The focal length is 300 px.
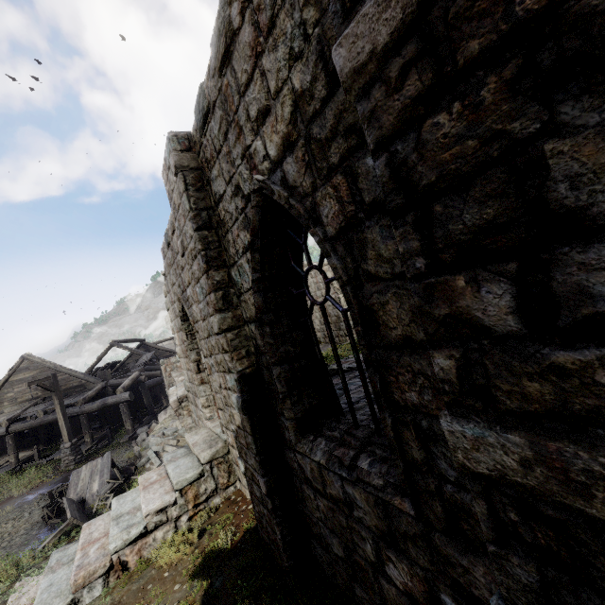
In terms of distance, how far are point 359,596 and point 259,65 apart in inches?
232

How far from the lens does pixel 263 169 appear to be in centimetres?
324

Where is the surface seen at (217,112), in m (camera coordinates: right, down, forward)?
(-1.09, -2.45, 3.90)

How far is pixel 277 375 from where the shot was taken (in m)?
4.17

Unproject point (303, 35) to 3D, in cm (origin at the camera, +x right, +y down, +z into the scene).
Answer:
(1, -201, 228)

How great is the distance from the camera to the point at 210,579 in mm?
5414

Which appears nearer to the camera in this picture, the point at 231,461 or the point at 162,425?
the point at 231,461

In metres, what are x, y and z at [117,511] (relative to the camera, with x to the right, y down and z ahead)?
(-4.72, 5.35, 7.73)

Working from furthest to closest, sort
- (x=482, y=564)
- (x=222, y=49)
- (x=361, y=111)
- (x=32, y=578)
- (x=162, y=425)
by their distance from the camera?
1. (x=162, y=425)
2. (x=32, y=578)
3. (x=222, y=49)
4. (x=482, y=564)
5. (x=361, y=111)

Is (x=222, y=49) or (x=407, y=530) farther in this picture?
(x=222, y=49)

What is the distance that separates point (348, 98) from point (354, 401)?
7.39m

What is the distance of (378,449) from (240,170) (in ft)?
11.5

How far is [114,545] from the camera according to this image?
258 inches

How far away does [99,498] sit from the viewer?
9883 mm

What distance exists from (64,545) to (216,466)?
14.6ft

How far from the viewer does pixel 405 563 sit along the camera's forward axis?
8.93 ft

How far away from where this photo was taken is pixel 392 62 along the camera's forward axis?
1.34 meters

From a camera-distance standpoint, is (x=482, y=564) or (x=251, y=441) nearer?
(x=482, y=564)

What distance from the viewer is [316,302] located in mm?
3582

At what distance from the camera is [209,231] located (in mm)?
4883

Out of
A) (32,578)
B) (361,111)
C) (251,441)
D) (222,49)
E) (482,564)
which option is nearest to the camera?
(361,111)

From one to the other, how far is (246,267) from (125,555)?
23.6 feet

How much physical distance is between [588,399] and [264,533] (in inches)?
239
